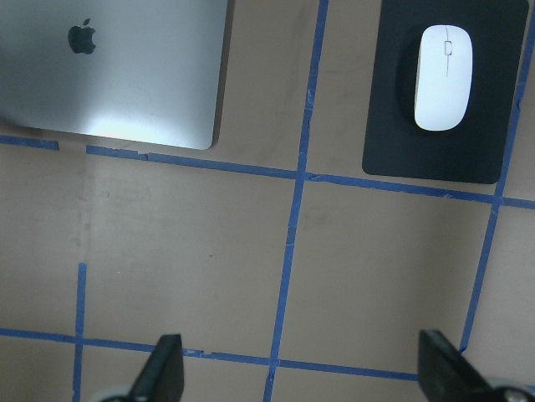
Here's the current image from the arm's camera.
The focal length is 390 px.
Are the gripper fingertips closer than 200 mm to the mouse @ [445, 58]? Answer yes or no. No.
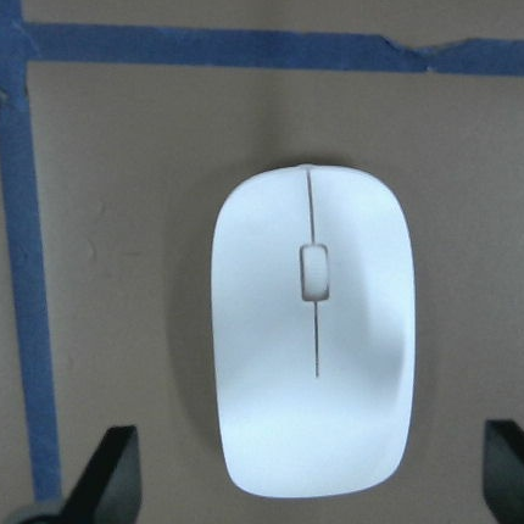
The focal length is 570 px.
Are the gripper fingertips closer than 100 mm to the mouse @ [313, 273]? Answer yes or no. Yes.
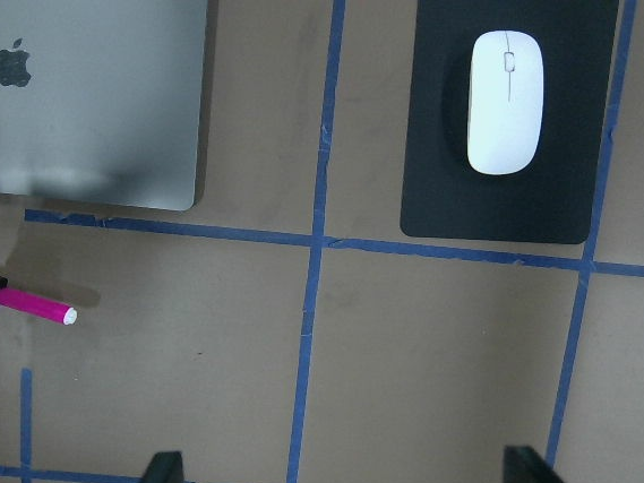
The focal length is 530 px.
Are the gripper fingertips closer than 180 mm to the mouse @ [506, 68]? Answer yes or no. No.
